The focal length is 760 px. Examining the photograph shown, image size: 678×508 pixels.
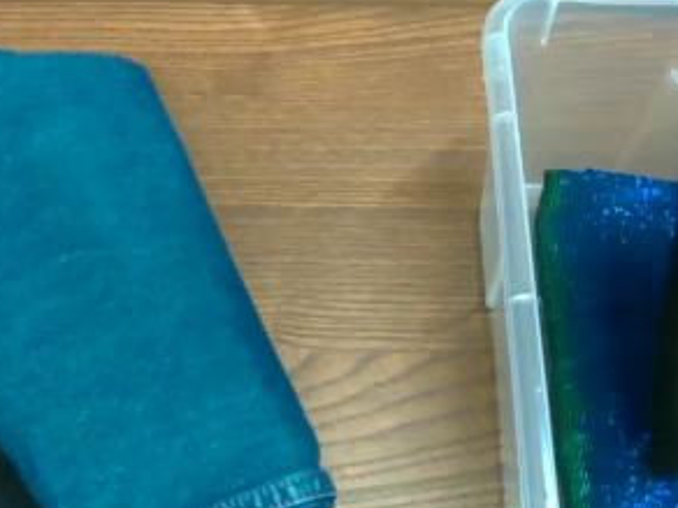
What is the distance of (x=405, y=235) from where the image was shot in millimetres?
431

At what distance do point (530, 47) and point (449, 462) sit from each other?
200 millimetres

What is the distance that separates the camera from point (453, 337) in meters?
0.399

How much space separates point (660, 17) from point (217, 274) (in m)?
0.234

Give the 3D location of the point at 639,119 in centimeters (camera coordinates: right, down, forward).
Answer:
(15.4, -6.9, 38.6)

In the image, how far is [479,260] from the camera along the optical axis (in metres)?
0.422

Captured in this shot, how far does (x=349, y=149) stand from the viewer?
462 mm

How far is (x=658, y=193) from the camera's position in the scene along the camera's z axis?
0.384 meters

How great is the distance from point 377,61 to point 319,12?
5.9 cm

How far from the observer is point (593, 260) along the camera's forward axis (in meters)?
0.366

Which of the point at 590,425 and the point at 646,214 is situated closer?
the point at 590,425

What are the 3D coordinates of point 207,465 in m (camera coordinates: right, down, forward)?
(-0.056, 0.090, 0.317)

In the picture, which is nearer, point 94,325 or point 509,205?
point 509,205

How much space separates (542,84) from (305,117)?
161 mm

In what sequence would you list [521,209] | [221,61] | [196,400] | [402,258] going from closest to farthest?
[521,209], [196,400], [402,258], [221,61]

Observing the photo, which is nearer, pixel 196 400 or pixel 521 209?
pixel 521 209

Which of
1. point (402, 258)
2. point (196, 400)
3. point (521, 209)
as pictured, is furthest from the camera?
point (402, 258)

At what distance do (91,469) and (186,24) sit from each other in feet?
1.042

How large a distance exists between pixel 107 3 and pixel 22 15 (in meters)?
0.058

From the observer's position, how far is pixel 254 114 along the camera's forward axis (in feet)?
1.564

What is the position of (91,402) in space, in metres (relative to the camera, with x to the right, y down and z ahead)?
(-0.107, 0.065, 0.326)

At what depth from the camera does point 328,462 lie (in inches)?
14.37

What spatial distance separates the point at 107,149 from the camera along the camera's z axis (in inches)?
15.42
